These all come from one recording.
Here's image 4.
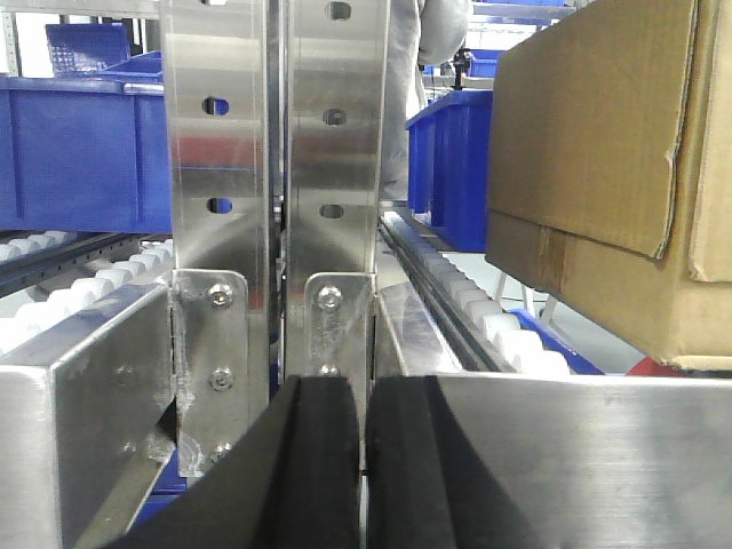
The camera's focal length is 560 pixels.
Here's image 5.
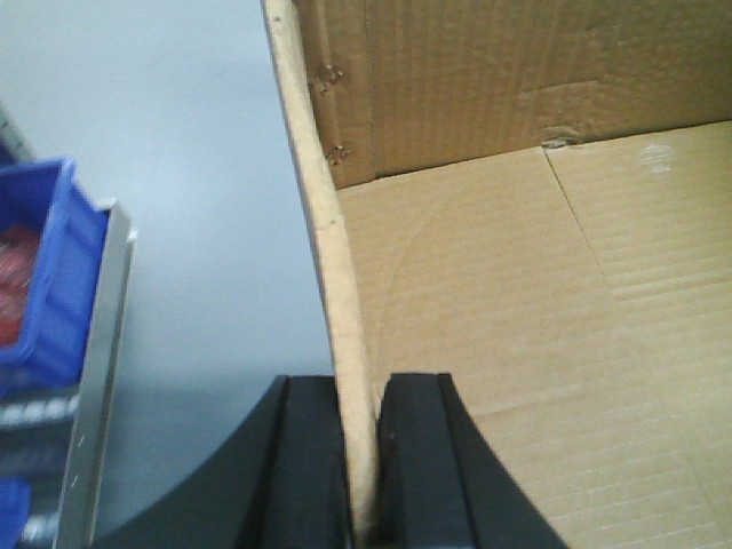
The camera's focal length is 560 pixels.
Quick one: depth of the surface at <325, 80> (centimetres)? 27.7
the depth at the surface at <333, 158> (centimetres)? 33.1
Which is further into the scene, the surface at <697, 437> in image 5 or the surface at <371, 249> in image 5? surface at <371, 249> in image 5
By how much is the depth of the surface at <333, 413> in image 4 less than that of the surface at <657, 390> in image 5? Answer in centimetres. 18.9
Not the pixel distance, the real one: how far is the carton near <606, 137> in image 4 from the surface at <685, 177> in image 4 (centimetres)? 7.7
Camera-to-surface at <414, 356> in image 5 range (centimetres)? 29.3
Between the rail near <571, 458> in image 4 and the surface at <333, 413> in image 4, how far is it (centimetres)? 8.0
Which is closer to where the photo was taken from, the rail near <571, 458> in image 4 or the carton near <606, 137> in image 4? rail
